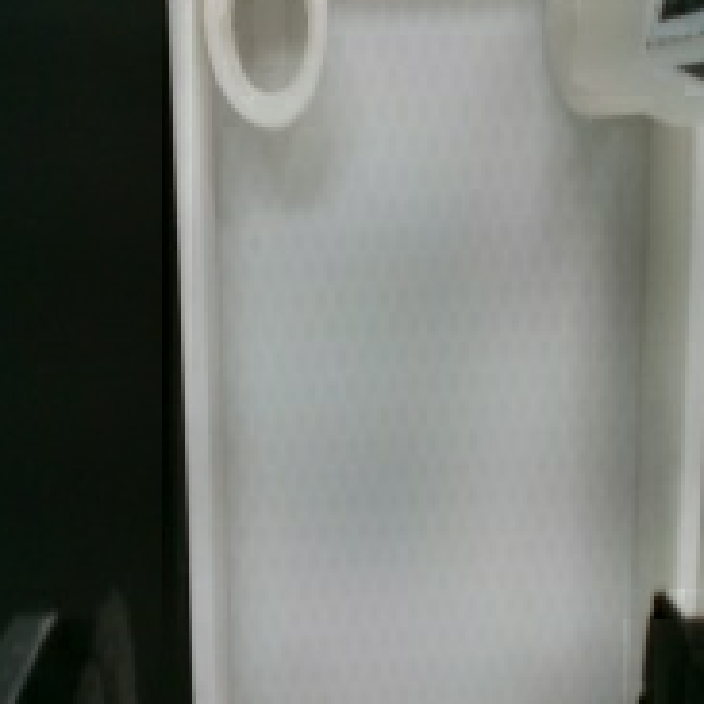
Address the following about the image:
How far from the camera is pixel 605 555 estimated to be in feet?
0.70

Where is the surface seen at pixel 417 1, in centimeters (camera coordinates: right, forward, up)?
(2.1, 19.1, 6.2)

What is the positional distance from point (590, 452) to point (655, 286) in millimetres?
37

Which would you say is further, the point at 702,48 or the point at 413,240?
the point at 413,240

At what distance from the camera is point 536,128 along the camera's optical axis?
0.20 m

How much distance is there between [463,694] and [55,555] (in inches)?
5.58

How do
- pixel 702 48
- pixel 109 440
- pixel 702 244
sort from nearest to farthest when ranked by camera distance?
pixel 702 48 < pixel 702 244 < pixel 109 440

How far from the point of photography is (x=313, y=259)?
198mm

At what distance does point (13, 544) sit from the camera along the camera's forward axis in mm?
202

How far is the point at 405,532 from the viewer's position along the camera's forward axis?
8.23 inches

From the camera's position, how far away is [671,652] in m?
0.08

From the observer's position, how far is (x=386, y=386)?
204mm

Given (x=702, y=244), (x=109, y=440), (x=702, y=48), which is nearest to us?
(x=702, y=48)

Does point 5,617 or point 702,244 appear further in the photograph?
point 5,617

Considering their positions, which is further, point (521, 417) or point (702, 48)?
point (521, 417)

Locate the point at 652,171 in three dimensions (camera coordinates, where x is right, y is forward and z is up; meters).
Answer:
(0.097, 0.197, 0.033)

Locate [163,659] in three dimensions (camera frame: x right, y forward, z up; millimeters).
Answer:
(-64, 209, -59)

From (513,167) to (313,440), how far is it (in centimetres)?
8.3

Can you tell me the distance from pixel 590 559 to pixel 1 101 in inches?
8.29

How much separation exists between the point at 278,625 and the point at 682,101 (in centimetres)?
15.0

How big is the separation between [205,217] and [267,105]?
28 mm

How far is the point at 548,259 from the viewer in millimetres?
202

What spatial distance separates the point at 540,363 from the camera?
0.21 meters
